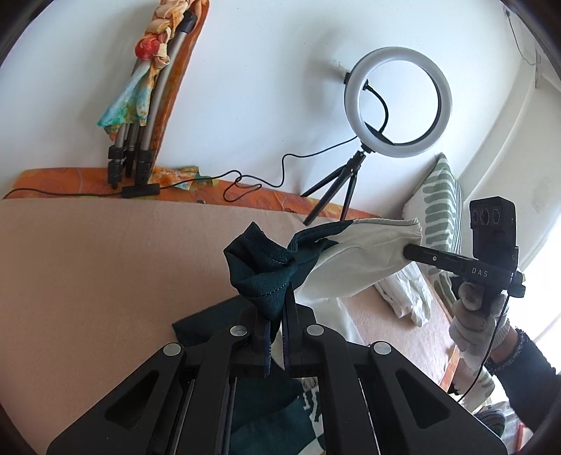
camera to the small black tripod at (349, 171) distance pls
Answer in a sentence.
The small black tripod at (349, 171) appears at a camera distance of 44.4 cm.
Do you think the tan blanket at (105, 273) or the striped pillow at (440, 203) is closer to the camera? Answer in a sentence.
In this photo, of the tan blanket at (105, 273) and the striped pillow at (440, 203), the one closer to the camera is the tan blanket.
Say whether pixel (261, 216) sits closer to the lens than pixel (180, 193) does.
no
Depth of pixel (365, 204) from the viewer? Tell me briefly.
The depth of pixel (365, 204) is 73.9 cm.
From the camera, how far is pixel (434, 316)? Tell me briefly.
Pixel (434, 316) appears at a camera distance of 47.5 cm.
